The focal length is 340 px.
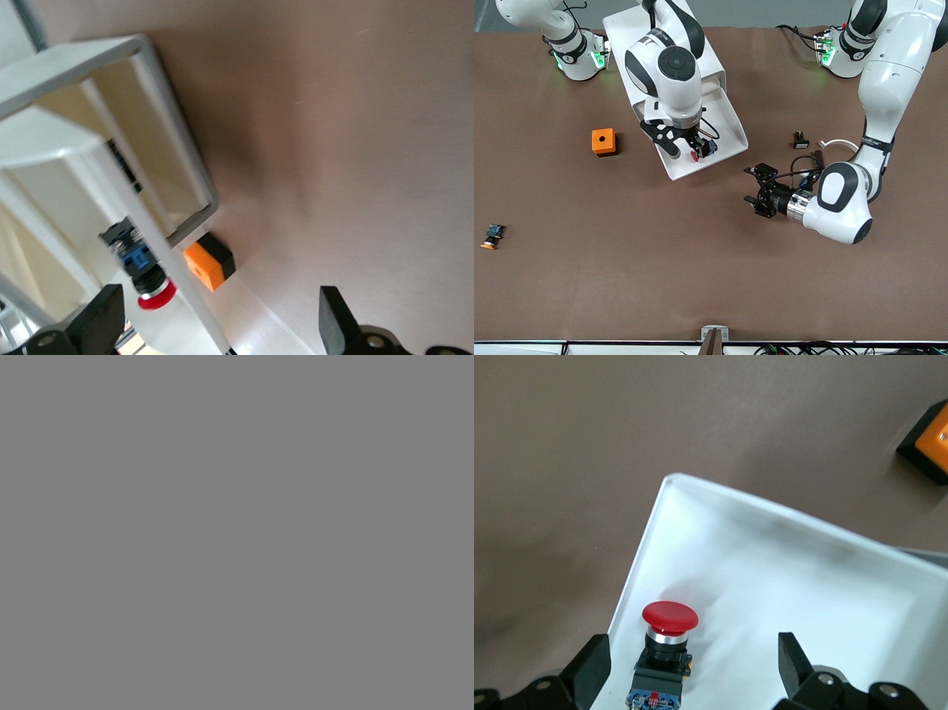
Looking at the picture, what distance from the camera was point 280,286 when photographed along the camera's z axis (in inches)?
21.59

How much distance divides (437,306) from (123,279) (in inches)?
17.50

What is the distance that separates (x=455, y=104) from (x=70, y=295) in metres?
0.49

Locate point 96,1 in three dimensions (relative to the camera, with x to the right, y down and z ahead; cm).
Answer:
(-19.5, -24.3, 46.2)

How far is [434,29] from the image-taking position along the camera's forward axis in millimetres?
173

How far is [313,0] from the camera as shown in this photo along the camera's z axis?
8.49 inches

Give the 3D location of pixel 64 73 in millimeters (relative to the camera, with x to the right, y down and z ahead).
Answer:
(-177, -107, 344)

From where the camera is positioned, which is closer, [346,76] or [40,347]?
[40,347]

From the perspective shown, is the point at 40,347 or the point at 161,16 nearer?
the point at 40,347

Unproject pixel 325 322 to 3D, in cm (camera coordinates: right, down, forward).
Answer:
(3.7, 6.0, 13.6)

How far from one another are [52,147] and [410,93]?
247 millimetres

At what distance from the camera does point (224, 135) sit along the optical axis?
406mm

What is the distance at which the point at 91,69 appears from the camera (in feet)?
1.18

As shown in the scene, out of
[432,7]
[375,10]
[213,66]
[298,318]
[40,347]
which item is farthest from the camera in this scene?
[298,318]

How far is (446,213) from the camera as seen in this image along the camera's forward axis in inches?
9.07

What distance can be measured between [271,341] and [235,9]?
30.12 inches

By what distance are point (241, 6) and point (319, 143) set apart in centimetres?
12.9

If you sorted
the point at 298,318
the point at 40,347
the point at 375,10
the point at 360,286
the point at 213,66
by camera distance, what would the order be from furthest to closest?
the point at 298,318 → the point at 360,286 → the point at 213,66 → the point at 375,10 → the point at 40,347

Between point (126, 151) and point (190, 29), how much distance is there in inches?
6.78

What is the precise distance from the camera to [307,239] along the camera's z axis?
1.298 ft

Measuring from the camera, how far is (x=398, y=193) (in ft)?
0.83

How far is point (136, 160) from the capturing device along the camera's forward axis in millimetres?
431

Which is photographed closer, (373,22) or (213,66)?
(373,22)
